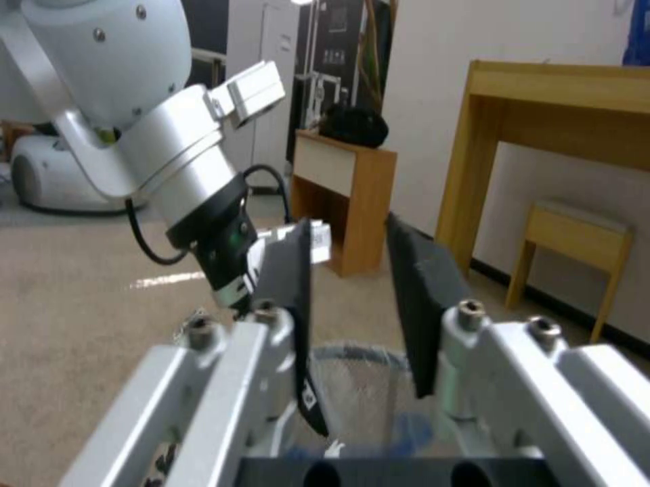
**Are the camera and point (380, 21) separated by more than 1 metre? Answer in JSON.**
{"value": true}

**Point (41, 258) is how far from point (63, 157) (metres)? Answer in JSON.**
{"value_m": 0.49}

**Say the depth of point (72, 262). In metres, please. Answer in JSON.**
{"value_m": 1.25}

**Given point (200, 53) and point (63, 157), return the one farther from the camera. Answer in JSON.**
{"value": "point (200, 53)"}

**Which sits in front relative to the camera, point (114, 49) or point (41, 258)? Answer in JSON.**
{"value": "point (114, 49)"}

**Depth estimate for point (540, 288), please. In metres, please. Answer in JSON.**
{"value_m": 1.60}

**What distance is there between point (540, 288) and point (200, 53) (metres)? Answer in JSON.**
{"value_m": 3.19}

